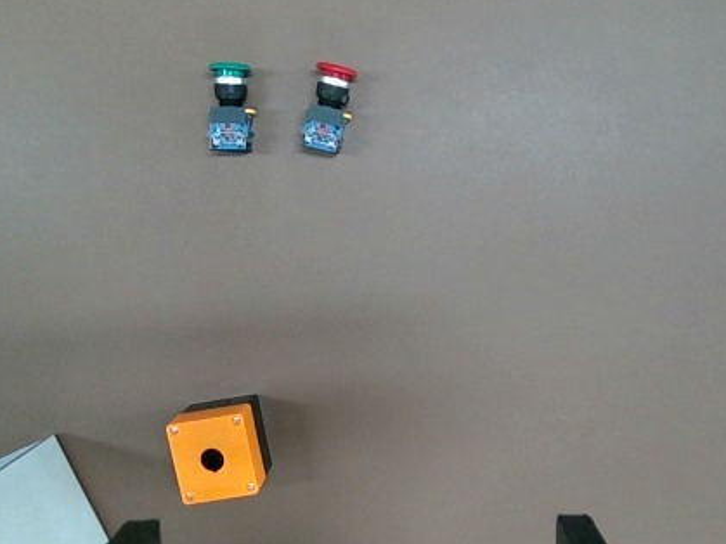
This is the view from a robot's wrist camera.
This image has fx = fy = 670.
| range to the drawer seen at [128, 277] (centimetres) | No drawer visible. |
| orange box pixel | [217, 453] |
| camera-to-spot at pixel [704, 326] distance (centimetres) | 63.5 |
